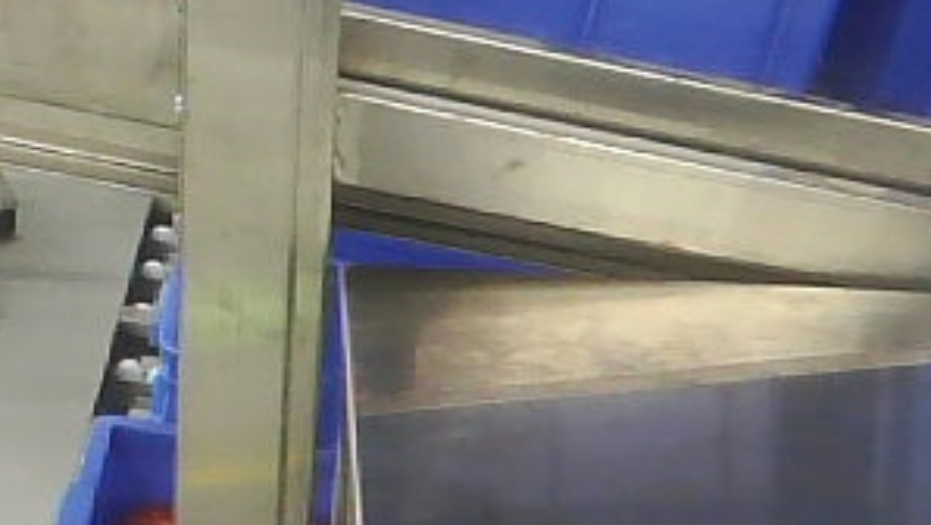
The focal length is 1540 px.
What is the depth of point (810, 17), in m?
0.805
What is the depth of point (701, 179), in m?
0.669
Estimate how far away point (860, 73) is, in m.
0.846
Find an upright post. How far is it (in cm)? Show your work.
Location: (267, 82)
Edge pixels: (185, 77), (335, 80)
Size in pixels = √((335 - 185)² + (80 - 77)²) = 150 px
Physical size ≈ 6.1 cm
Distance from the camera = focal length × physical size / size in pixels = 1540 × 6.1 / 150 = 62.6 cm
